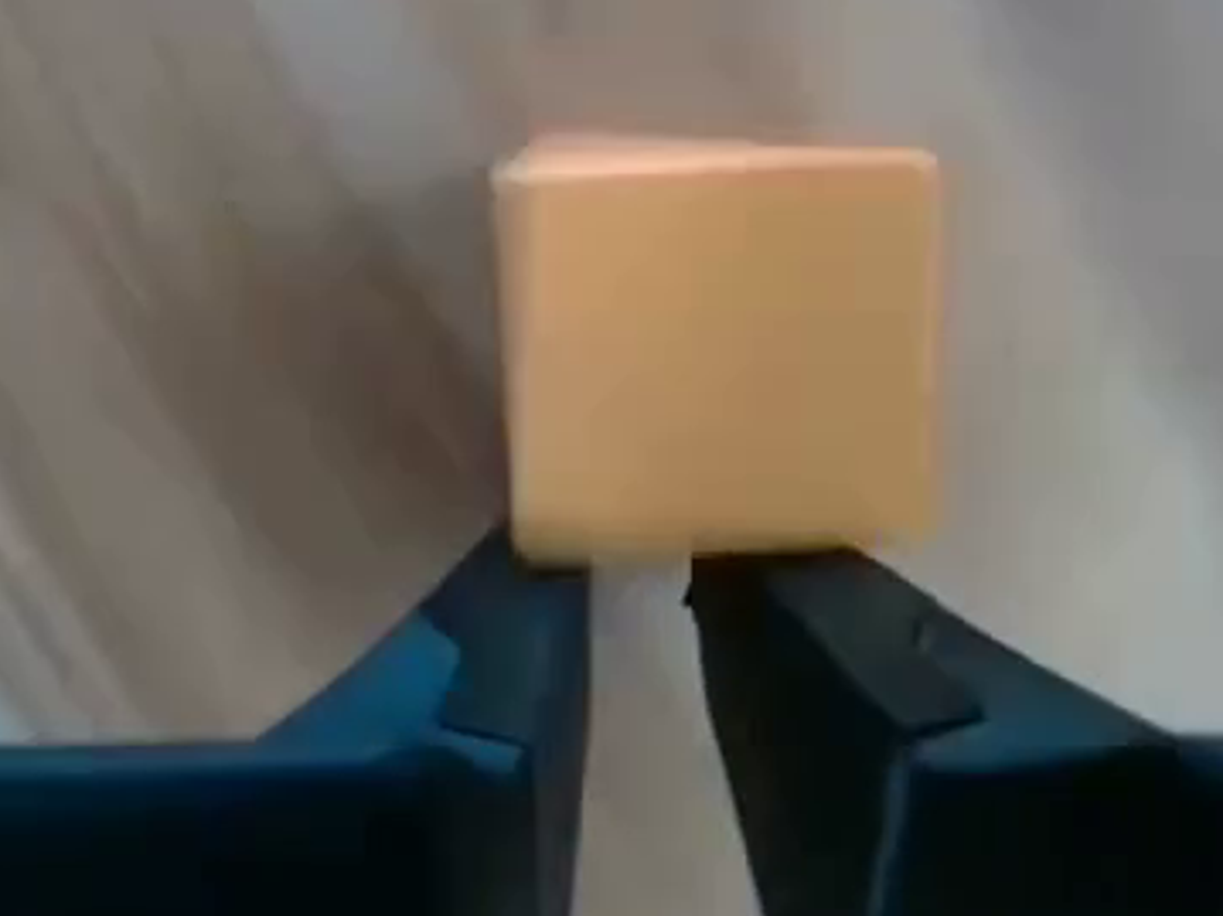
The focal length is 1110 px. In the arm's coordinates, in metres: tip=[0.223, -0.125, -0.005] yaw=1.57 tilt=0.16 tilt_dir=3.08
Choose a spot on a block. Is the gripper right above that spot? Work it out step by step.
Block: pixel (713, 260)
Where the gripper would land: (650, 486)
Gap right in the image ≈ 0.002 m
Gap up in the image ≈ 0.028 m
Image right, in the arm's axes = (cos(yaw), sin(yaw)) = (cos(1.57), sin(1.57)) = (0.001, 1.000)
Image up, in the arm's axes = (-sin(yaw), cos(yaw)) = (-1.000, 0.001)
Move = gap right × image right + gap up × image up = 0.002 × (0.001, 1.000) + 0.028 × (-1.000, 0.001) = (-0.028, 0.002) m
Target = tip + move = (0.223, -0.125) + (-0.028, 0.002) = (0.195, -0.123) m
Distance to move = √((-0.028)² + 0.002²) = 0.028 m
Lined up (within 0.02 m)? 0.028 ≥ 0.02, so no
